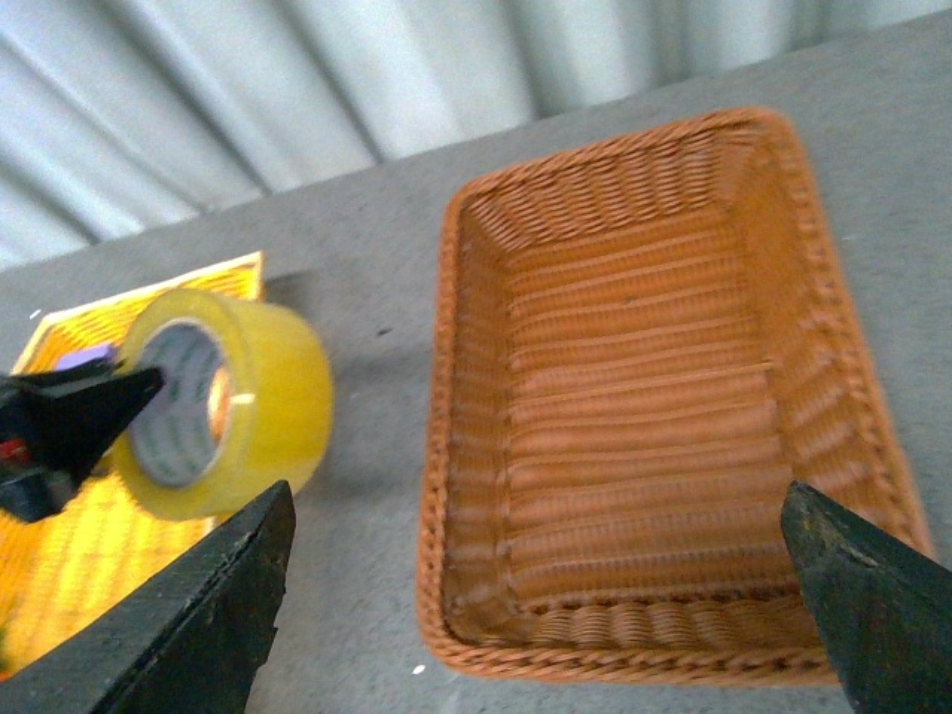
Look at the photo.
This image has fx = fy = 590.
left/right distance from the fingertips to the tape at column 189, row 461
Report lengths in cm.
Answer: 15.0 left
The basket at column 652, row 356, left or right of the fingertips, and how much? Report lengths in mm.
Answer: 108 right
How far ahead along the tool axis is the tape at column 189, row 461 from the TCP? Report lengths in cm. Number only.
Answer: 15.2
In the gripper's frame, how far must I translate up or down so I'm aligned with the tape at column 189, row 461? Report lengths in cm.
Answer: 11.8 down
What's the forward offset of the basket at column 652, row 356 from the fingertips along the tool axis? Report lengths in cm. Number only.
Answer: 27.1
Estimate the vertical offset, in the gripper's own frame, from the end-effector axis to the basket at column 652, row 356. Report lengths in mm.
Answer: 124 down
